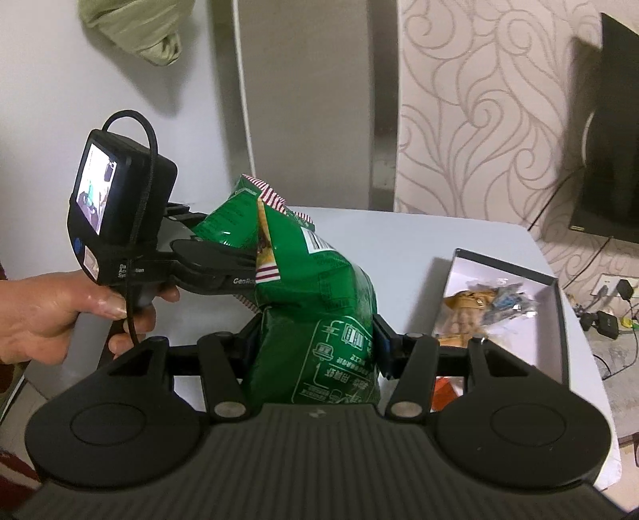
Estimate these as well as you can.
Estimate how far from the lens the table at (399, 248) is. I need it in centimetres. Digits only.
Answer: 51.8
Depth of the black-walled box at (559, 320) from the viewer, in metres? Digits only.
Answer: 0.309
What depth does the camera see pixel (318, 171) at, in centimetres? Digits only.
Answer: 70.0
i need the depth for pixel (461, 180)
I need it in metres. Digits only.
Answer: 0.659
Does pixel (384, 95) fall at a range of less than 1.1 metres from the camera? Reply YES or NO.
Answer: YES
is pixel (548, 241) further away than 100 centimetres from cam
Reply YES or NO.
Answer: NO
